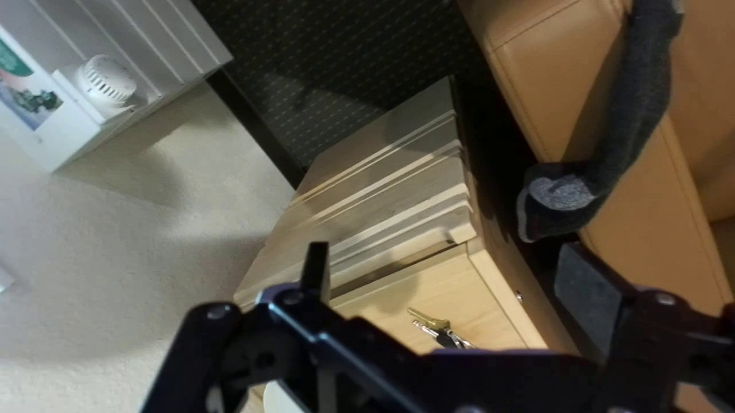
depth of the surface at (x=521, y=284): 0.48 meters
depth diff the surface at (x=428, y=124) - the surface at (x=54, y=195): 0.18 meters
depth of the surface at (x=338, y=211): 0.69 meters
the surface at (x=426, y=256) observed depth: 0.45 meters
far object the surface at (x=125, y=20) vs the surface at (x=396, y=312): the surface at (x=125, y=20)
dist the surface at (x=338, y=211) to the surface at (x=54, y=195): 0.41 meters
